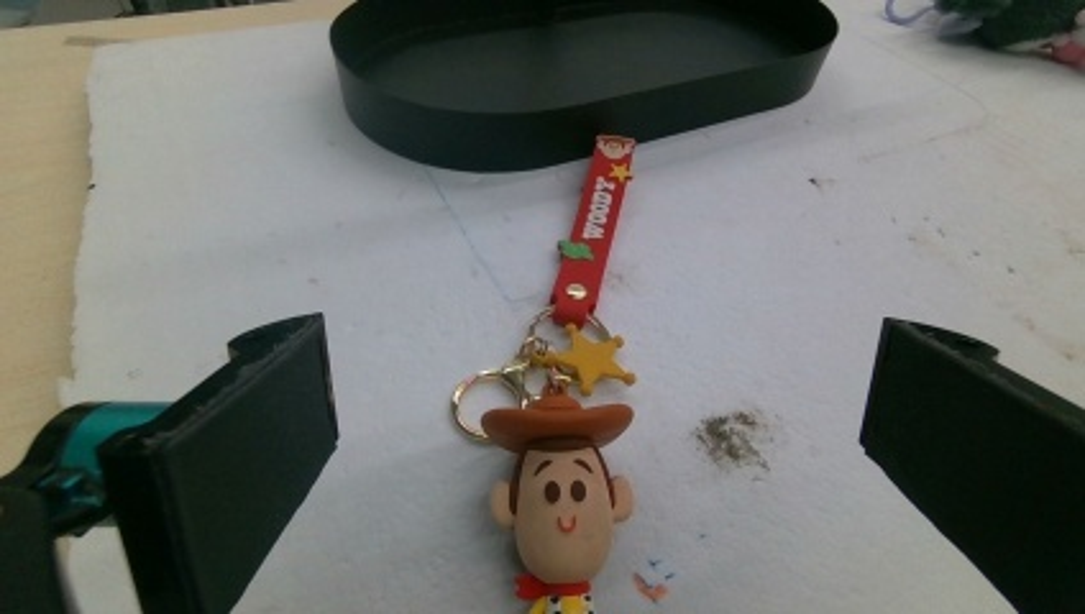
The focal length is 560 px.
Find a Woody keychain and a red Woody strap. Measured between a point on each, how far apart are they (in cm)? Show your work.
Woody keychain: pixel (564, 502), depth ≈ 13.3 cm
Red Woody strap: pixel (584, 249), depth ≈ 21.8 cm
Difference in the image plane ≈ 7.0 cm
Depth difference = 21.8 − 13.3 = 8.5 cm
Total distance = √(difference in the image plane² + depth difference²) = √(7.0² + 8.5²) = 11.0 cm
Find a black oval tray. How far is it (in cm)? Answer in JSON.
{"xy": [487, 83], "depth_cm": 30.7}
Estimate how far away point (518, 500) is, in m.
0.138
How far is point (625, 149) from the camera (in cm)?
24.9
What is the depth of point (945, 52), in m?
0.392
